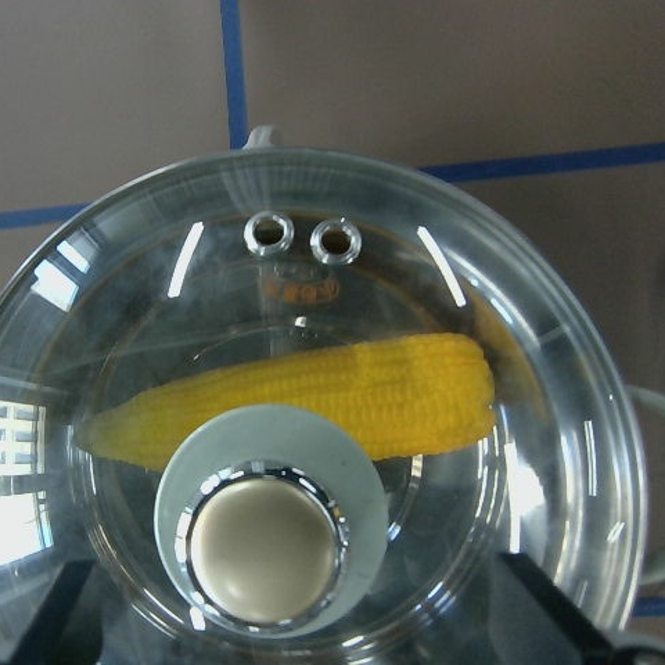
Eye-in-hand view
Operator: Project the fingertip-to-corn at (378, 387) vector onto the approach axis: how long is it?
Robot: 3.9 inches
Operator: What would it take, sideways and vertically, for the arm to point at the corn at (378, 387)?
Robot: right 1.7 inches, up 1.1 inches
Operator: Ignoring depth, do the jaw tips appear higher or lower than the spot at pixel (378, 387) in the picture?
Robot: lower
